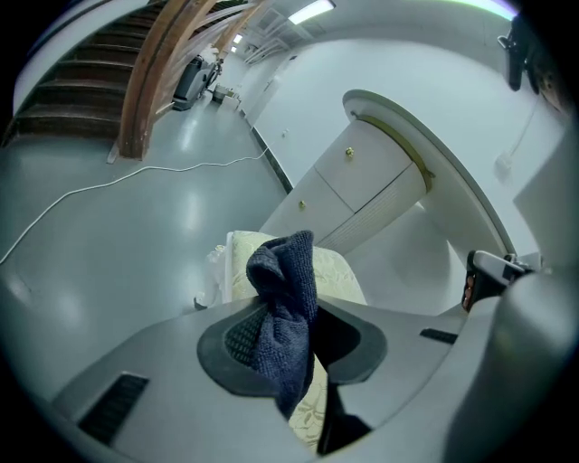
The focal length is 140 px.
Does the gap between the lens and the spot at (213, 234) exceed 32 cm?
Yep.
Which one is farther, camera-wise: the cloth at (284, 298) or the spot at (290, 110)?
The spot at (290, 110).
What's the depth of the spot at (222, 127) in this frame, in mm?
1489 mm.
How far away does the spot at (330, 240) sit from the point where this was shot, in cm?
47 cm.
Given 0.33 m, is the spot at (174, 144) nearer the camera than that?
Nope.
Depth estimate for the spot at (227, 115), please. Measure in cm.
204 cm.
